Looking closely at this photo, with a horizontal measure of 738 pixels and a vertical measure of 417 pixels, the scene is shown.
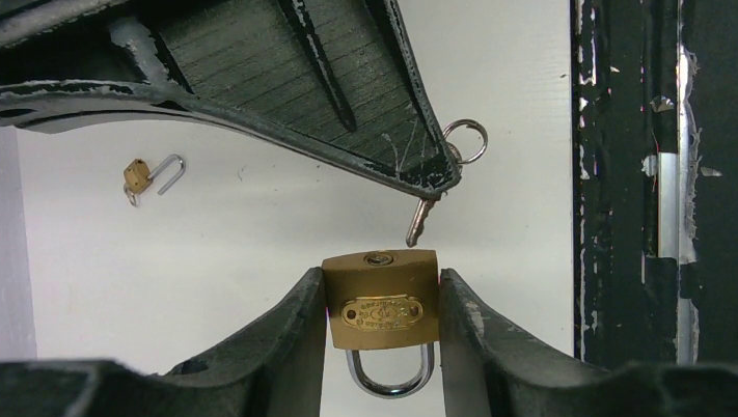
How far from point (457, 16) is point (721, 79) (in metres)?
0.182

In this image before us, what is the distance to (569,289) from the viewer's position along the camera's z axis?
12.53 inches

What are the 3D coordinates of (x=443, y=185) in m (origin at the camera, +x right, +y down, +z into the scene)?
(0.023, -0.007, 0.135)

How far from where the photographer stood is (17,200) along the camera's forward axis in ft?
2.107

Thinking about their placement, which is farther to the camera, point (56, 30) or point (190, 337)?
point (190, 337)

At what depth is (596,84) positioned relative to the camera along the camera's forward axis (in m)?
0.302

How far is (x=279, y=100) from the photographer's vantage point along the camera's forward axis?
0.391 ft

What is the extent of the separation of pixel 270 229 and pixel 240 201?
0.150 ft

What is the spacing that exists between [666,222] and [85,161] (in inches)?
24.29

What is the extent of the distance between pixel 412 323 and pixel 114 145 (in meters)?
0.517

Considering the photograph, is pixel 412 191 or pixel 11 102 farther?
pixel 412 191

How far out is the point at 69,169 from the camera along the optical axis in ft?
1.917

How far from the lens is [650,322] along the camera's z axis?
29.3 cm

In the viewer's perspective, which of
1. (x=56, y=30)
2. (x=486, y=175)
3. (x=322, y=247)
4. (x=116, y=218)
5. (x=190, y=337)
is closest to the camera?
(x=56, y=30)

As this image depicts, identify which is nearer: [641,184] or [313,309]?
[313,309]

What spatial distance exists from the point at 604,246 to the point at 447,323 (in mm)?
242

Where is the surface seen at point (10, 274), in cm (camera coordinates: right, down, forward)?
(-50.1, 9.3, 64.6)

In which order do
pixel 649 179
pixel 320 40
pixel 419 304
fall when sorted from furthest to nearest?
pixel 649 179 > pixel 419 304 > pixel 320 40

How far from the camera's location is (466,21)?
1.118 feet

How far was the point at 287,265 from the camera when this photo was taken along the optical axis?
0.434 meters

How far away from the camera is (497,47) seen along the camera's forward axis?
1.087 ft

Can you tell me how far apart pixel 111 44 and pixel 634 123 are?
11.87 inches

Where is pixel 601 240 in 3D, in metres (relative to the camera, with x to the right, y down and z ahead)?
(0.163, 0.022, 0.306)
